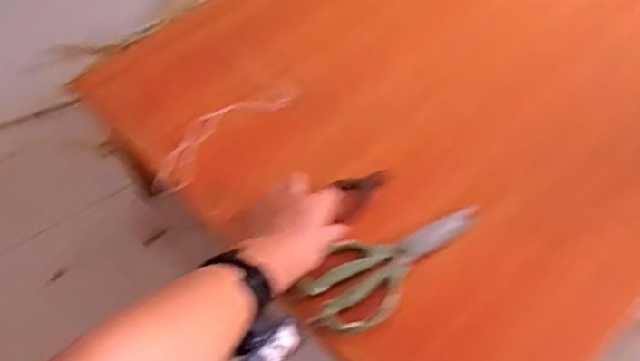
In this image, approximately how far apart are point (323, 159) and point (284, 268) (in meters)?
0.219

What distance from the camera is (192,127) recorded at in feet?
2.805

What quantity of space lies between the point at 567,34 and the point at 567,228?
308 millimetres

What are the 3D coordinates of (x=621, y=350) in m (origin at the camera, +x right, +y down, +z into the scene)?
(0.402, 0.227, 0.888)

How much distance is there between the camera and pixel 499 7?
935 millimetres

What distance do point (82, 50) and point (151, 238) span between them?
537 millimetres

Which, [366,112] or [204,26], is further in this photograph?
[204,26]

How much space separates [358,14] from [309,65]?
11.6 centimetres

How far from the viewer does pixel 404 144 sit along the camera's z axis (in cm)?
80.9

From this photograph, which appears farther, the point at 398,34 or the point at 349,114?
the point at 398,34

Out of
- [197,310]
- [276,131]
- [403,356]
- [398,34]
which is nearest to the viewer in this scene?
[197,310]

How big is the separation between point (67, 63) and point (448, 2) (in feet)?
2.681

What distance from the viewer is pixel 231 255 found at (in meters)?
0.563

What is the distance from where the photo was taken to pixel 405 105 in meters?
0.854

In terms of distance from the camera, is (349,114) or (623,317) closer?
(623,317)

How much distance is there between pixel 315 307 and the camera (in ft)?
2.183

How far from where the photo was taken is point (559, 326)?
0.652m

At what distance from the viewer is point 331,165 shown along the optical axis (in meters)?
0.795

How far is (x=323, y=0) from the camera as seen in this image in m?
0.995

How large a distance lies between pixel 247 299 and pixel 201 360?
8.3cm

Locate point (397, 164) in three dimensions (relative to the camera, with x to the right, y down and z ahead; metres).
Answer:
(0.091, -0.019, 0.784)

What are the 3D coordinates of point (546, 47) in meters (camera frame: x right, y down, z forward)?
(0.301, -0.176, 0.886)

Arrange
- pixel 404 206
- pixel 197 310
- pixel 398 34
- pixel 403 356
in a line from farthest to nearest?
pixel 398 34, pixel 404 206, pixel 403 356, pixel 197 310
